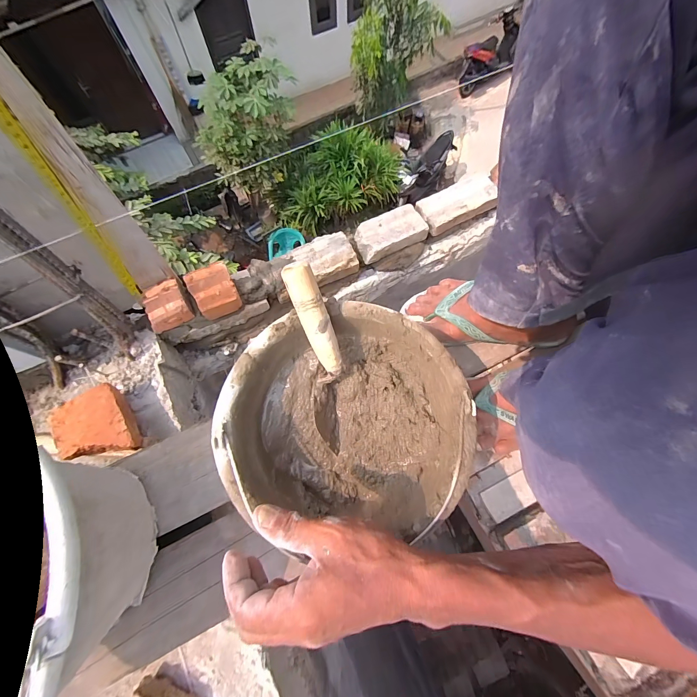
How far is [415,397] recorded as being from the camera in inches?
14.96

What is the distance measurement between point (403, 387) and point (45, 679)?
370mm

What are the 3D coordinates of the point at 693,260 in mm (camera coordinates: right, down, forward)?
(268, -69, 248)

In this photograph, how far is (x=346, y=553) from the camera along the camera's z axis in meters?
0.230

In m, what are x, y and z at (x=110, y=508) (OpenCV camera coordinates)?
(-0.250, 0.168, 0.335)

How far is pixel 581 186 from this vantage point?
238 mm

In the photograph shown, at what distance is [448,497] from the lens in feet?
0.982

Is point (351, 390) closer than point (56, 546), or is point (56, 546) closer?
point (56, 546)

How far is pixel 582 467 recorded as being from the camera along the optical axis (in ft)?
0.342

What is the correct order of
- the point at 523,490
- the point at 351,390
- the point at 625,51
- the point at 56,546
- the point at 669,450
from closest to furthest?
the point at 669,450 < the point at 625,51 < the point at 56,546 < the point at 351,390 < the point at 523,490

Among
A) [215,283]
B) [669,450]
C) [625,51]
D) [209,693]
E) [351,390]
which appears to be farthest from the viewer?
[215,283]

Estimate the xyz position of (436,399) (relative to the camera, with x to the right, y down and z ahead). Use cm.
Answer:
(10.0, 5.7, 36.0)

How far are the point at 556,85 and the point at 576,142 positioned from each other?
3.8cm

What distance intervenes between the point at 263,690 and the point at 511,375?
0.543 m

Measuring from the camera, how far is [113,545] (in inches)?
12.88

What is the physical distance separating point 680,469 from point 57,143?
0.603 m

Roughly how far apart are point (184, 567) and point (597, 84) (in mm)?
615

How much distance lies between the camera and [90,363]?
58.2 cm

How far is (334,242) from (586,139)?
0.559 metres

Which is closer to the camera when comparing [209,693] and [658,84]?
[658,84]

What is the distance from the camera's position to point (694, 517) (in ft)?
0.258

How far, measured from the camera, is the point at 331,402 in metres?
0.390

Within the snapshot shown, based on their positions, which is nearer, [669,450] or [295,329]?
[669,450]
